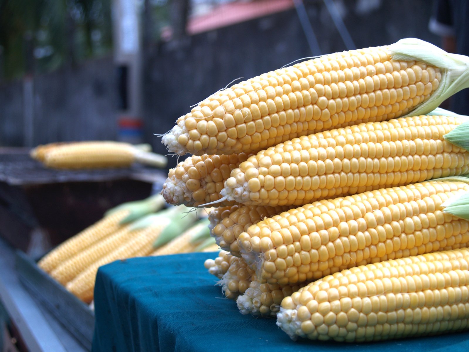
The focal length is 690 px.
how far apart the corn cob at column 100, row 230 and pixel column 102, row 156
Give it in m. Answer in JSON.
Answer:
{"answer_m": 0.299}
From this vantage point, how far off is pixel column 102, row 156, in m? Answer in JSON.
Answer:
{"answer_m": 1.196}
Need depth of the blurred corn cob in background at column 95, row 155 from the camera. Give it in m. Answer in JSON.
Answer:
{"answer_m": 1.194}
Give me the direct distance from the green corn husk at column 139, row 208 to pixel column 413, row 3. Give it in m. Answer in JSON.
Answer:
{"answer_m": 0.516}
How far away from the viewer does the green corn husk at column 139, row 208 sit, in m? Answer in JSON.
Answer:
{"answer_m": 0.928}
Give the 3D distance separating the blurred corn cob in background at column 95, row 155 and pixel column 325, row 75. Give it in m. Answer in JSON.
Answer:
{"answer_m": 0.704}
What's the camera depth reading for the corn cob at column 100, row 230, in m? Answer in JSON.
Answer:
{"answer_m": 0.921}
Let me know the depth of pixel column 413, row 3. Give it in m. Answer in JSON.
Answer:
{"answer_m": 1.045}
